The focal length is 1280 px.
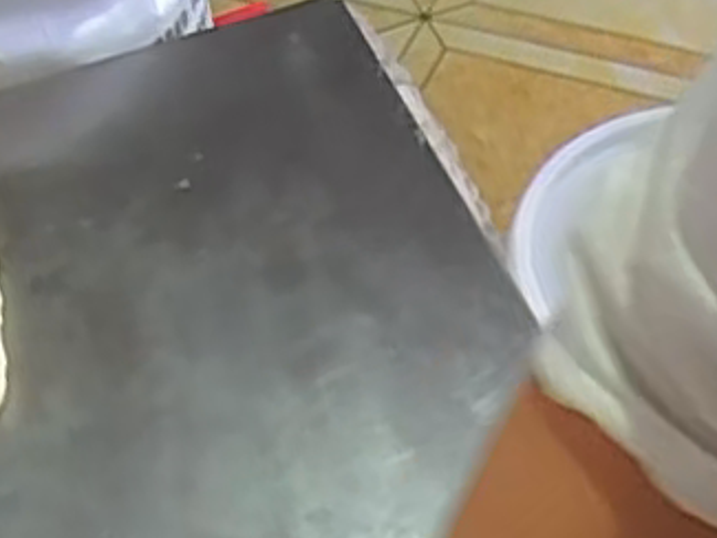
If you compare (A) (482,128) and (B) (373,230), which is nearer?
(B) (373,230)

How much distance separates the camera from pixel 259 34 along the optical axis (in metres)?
0.776

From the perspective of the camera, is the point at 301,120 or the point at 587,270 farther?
the point at 301,120

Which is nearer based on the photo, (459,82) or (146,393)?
(146,393)

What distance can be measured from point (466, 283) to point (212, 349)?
130mm

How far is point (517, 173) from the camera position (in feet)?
5.542

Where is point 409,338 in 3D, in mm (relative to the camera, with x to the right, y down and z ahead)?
(25, 34, 627)

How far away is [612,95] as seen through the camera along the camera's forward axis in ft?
5.980

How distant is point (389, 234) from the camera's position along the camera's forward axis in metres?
0.667

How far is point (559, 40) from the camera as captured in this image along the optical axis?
74.24 inches

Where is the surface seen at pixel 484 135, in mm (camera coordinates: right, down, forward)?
(171, -182, 1748)

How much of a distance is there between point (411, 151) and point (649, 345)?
0.361m

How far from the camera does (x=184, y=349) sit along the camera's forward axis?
2.087 ft

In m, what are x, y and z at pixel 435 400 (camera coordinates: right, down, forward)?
(0.036, 0.061, 0.607)

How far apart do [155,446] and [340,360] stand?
98 mm

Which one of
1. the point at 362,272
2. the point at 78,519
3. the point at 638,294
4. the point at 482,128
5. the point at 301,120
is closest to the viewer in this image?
the point at 638,294

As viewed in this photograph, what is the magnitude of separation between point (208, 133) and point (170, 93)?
4.8 centimetres

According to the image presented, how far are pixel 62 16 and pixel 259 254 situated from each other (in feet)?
0.848

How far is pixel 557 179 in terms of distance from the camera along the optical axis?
110.7 centimetres

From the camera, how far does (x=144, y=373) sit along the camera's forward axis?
62.5 centimetres

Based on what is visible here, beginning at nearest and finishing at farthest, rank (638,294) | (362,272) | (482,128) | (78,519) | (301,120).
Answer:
(638,294)
(78,519)
(362,272)
(301,120)
(482,128)

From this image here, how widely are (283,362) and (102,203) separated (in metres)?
0.154

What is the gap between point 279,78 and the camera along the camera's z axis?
75.6 cm
